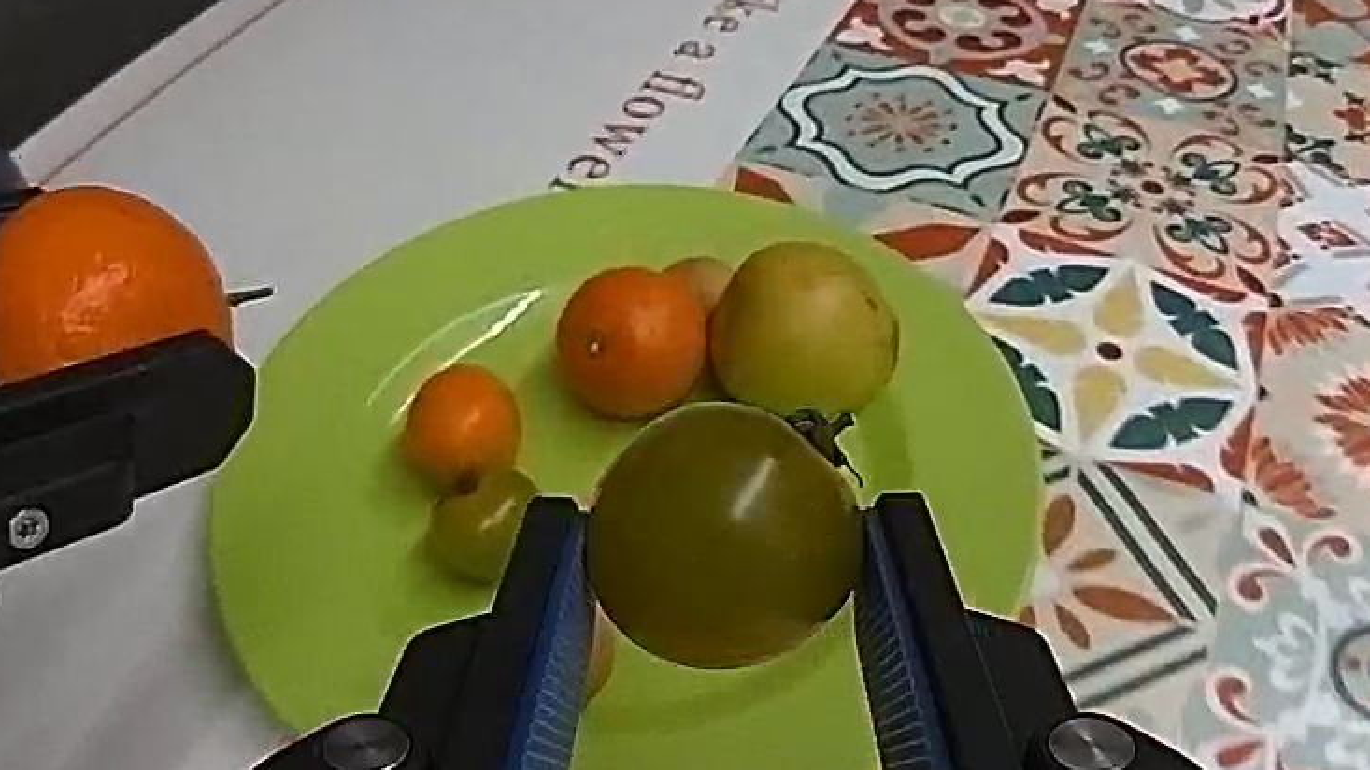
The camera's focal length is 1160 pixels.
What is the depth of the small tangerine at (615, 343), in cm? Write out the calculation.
Real size ≈ 4.0 cm
Opposite edges: (555, 342), (706, 347)
Apparent size = √((706 − 555)² + (347 − 342)²) = 151 px
Distance from the camera = focal length × real size / apparent size = 1160 × 4.0 / 151 = 30.7 cm
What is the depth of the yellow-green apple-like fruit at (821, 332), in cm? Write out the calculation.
Real size ≈ 5.0 cm
Opposite edges: (709, 320), (899, 341)
Apparent size = √((899 − 709)² + (341 − 320)²) = 191 px
Distance from the camera = focal length × real size / apparent size = 1160 × 5.0 / 191 = 30.4 cm
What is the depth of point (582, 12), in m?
0.514
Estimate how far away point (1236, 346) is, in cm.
34.1
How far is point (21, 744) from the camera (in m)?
0.236
